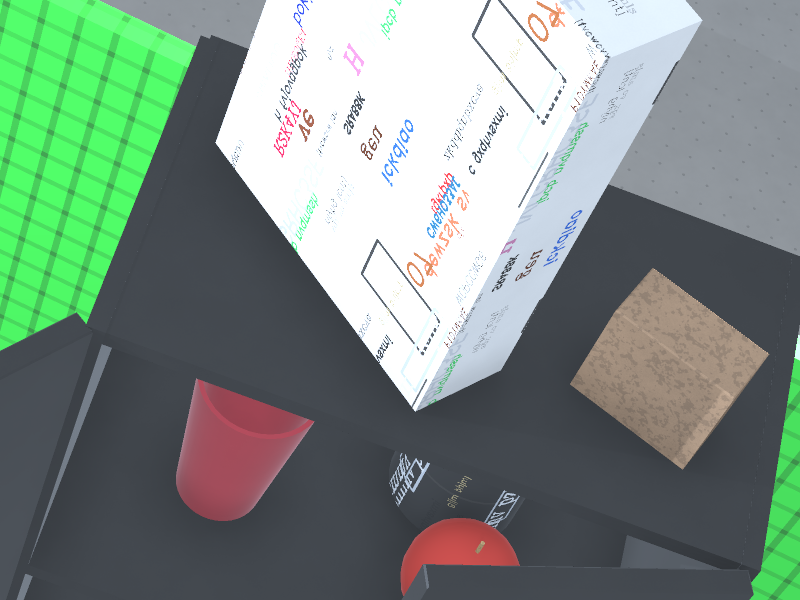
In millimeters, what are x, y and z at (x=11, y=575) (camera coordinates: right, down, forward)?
(-224, 159, 1408)

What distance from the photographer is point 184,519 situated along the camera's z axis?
1.45 metres

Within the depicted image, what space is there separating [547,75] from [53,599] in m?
0.75

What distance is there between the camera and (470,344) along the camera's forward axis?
120.5cm

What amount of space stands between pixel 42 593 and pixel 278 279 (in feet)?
1.62

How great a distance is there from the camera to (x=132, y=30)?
164.1cm

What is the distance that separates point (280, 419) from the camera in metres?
1.44

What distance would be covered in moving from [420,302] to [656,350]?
0.12 m

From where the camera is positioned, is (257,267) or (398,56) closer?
(398,56)

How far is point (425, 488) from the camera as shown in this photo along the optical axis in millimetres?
1456

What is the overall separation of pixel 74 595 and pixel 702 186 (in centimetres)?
174.0

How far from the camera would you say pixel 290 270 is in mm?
1266

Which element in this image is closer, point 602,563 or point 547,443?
point 547,443

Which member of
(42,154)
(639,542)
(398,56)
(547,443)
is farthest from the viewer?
(42,154)

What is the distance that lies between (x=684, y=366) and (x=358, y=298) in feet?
0.55

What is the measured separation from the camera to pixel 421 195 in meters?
1.16

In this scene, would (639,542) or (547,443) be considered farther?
(639,542)

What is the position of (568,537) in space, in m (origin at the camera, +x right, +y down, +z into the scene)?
(0.105, 0.148, 1.518)

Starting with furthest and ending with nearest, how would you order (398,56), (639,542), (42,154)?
(42,154) → (639,542) → (398,56)

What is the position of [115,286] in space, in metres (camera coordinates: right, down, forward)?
(-0.143, -0.007, 1.229)

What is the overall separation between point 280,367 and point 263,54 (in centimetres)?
15.8

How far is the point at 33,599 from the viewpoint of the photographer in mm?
1663

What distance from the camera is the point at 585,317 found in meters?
1.30
